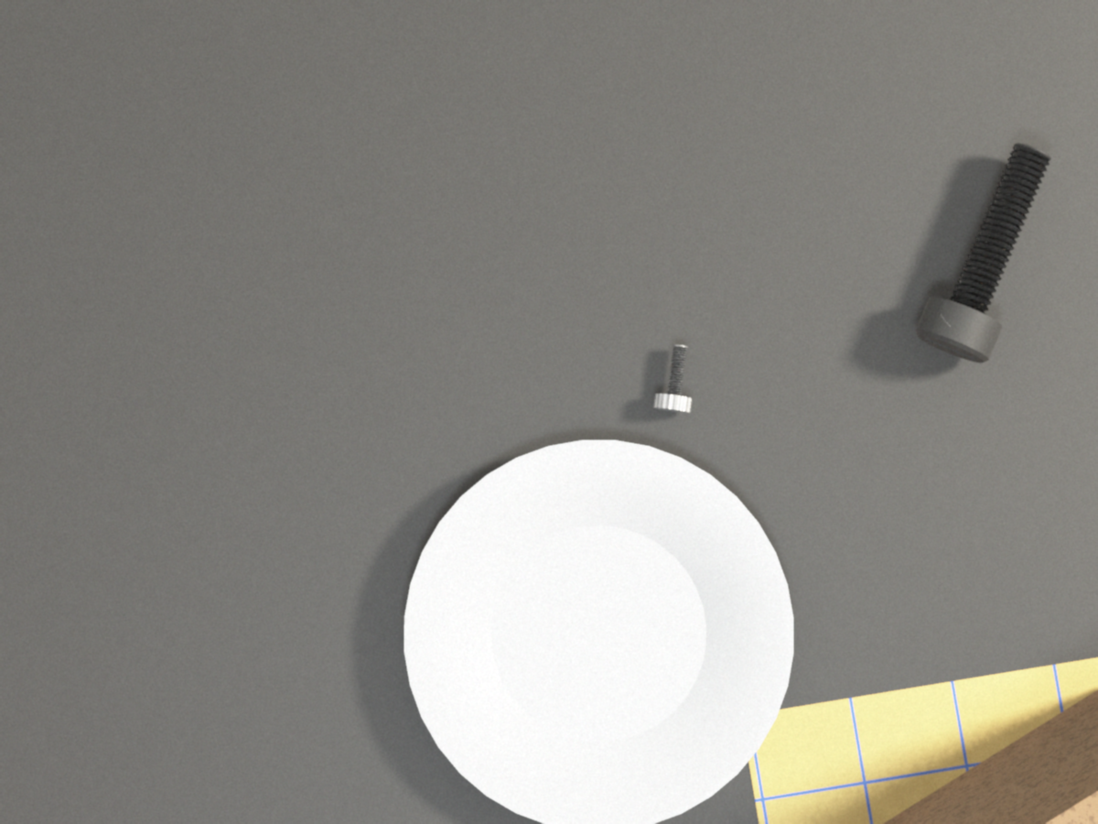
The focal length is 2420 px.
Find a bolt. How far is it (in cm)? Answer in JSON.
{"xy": [985, 264], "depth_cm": 93.1}
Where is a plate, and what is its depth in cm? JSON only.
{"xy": [598, 634], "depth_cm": 94.2}
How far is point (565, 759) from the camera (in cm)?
93.6
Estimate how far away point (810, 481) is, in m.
0.949
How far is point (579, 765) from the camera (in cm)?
93.5
